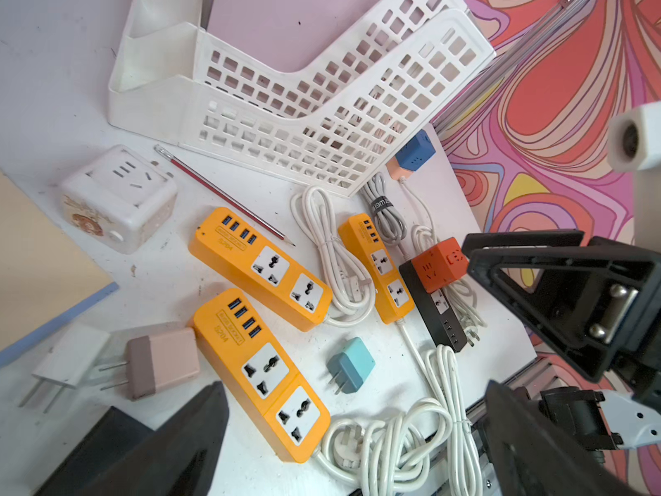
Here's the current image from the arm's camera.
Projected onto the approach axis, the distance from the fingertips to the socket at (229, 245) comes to 191 mm.
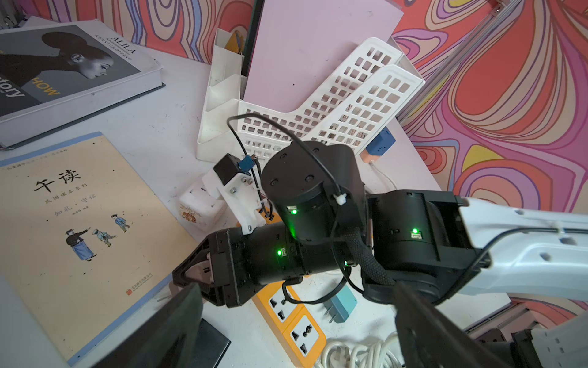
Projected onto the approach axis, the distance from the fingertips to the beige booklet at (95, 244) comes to 143 mm.
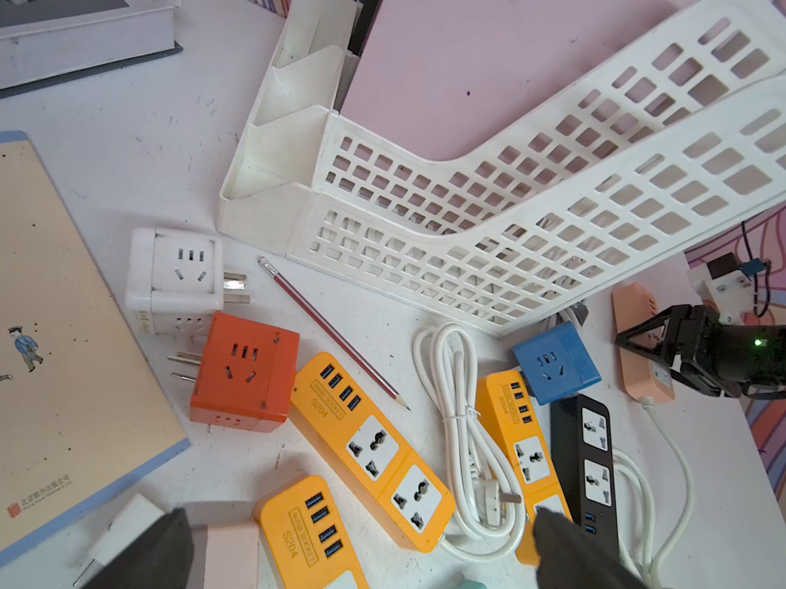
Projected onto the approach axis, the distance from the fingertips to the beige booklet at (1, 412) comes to 116 mm.
